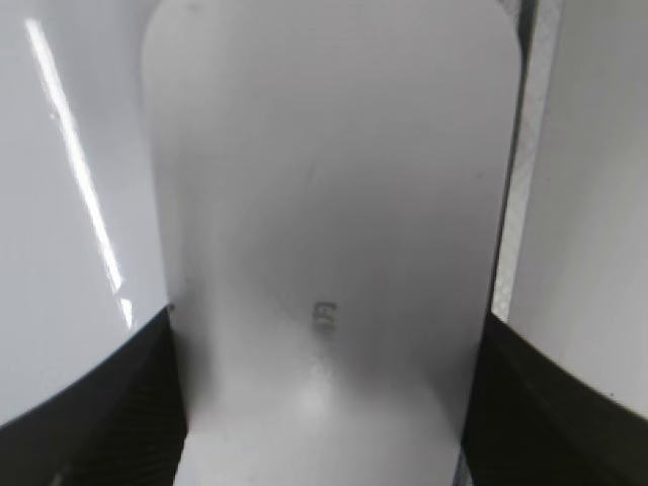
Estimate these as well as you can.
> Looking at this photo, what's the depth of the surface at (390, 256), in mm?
97mm, roughly.
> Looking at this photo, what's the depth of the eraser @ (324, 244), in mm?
96mm, roughly.
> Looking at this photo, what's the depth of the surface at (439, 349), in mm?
103mm, roughly.
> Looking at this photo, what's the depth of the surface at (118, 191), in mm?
149mm, roughly.
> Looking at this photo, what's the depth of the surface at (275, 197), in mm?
93mm, roughly.
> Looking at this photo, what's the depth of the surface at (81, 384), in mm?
82mm, roughly.
